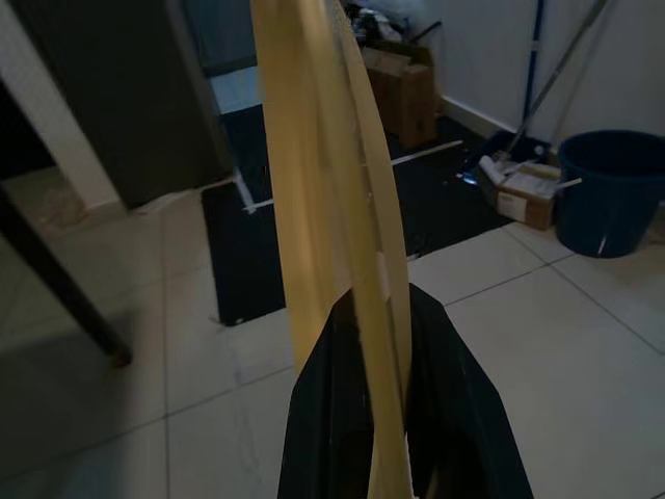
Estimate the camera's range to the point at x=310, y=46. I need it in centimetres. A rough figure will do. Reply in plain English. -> From the lens, the point at x=310, y=46 is about 7 centimetres away.
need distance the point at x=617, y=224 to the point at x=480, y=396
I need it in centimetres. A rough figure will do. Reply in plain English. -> The point at x=480, y=396 lies at a distance from the point at x=617, y=224 of about 119 centimetres.
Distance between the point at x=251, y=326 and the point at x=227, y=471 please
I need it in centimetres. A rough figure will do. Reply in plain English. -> distance from the point at x=251, y=326 to the point at x=227, y=471 is roughly 37 centimetres
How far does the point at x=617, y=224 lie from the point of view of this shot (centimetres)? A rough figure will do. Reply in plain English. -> The camera is separated from the point at x=617, y=224 by 104 centimetres.
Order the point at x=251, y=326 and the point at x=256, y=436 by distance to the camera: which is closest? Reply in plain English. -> Of the two, the point at x=251, y=326 and the point at x=256, y=436, the one nearest the camera is the point at x=256, y=436.
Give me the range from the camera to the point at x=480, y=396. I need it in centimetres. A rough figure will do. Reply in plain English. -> Measured from the camera, the point at x=480, y=396 is 7 centimetres away.
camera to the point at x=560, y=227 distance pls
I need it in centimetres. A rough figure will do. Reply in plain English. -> The point at x=560, y=227 sits 119 centimetres from the camera.
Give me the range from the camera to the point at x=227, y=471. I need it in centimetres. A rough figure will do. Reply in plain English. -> Along the camera's viewing axis, the point at x=227, y=471 is 86 centimetres out.
